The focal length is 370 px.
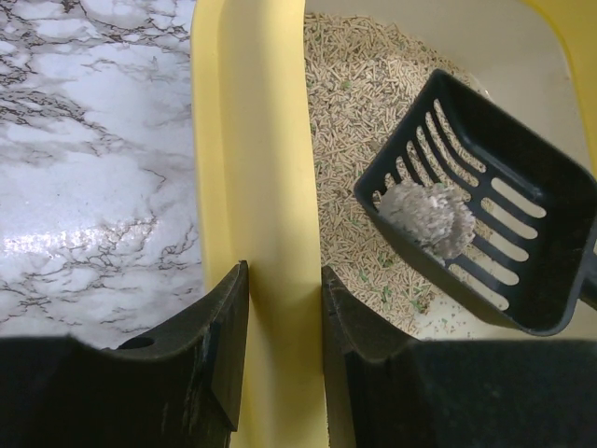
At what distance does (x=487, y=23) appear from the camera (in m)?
0.267

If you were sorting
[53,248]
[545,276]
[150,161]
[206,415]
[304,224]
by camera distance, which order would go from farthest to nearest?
[150,161] → [53,248] → [545,276] → [304,224] → [206,415]

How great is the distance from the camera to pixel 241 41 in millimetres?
139

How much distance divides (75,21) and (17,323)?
18.8cm

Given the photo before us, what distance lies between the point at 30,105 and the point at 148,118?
0.066m

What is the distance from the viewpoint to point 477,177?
20.5 cm

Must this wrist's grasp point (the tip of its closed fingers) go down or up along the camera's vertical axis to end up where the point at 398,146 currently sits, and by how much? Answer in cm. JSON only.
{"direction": "up", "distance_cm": 5.8}

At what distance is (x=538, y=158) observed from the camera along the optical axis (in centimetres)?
19.5

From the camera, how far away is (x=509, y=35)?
26.8cm

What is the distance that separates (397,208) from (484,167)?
0.270 ft

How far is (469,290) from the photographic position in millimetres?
160

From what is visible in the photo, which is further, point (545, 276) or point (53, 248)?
point (53, 248)

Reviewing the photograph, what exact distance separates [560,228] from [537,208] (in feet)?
0.053

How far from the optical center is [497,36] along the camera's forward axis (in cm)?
27.2

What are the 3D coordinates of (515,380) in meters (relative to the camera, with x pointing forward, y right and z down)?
(0.031, 0.019, 0.013)

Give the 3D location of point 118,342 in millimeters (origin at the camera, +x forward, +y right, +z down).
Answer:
(221, -112, 69)

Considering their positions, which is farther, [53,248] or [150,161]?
[150,161]

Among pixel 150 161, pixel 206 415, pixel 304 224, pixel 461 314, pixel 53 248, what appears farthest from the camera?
pixel 461 314

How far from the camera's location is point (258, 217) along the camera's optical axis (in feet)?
0.434

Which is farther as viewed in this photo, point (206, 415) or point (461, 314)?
point (461, 314)

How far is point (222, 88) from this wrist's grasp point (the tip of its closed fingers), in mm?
86

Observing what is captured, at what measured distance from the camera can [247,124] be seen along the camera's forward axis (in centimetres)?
13.8

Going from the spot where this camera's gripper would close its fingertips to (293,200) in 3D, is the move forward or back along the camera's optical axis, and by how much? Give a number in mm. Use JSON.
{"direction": "back", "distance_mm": 32}

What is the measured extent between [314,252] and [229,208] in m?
0.055

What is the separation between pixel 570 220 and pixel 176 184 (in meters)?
0.232

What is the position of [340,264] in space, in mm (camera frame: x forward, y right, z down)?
(263, 28, 26)

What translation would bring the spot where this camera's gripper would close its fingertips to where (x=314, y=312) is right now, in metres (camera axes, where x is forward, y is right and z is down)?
(-0.027, 0.011, 0.009)
